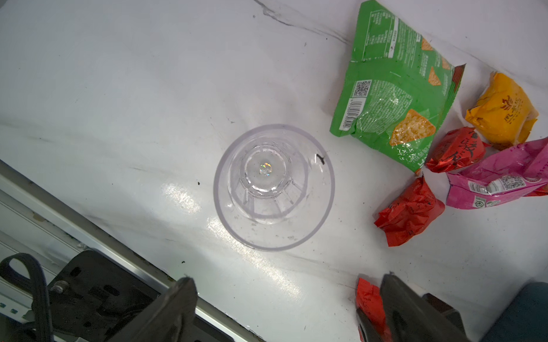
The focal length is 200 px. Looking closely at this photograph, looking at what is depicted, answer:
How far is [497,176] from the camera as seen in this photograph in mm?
237

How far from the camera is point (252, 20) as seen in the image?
0.194m

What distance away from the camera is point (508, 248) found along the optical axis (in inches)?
12.35

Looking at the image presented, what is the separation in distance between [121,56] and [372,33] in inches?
9.25

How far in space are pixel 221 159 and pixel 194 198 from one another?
0.048 meters

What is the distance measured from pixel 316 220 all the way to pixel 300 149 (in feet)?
0.279

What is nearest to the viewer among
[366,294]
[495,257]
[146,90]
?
[146,90]

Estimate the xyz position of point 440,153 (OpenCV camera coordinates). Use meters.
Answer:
(0.195, -0.019, 0.228)

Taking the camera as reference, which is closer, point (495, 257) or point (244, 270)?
point (244, 270)

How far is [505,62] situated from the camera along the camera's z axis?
0.840 ft

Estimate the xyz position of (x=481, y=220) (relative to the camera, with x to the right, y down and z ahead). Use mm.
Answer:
(315, 70, 293)

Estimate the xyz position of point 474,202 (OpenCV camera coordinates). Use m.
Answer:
(0.257, 0.038, 0.247)

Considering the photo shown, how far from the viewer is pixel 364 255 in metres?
0.263

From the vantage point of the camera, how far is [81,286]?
0.217 meters

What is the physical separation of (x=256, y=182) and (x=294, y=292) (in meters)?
0.145

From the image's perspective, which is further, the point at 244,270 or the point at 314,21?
the point at 244,270

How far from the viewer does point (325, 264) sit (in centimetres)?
25.4

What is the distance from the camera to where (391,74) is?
0.183 m

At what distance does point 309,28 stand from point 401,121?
13.0cm

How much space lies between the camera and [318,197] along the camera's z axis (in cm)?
23.7

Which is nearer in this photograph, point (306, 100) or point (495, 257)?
point (306, 100)

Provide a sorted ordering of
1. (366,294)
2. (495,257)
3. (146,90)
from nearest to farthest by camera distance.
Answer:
(146,90) → (366,294) → (495,257)

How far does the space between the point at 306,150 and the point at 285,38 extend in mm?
110
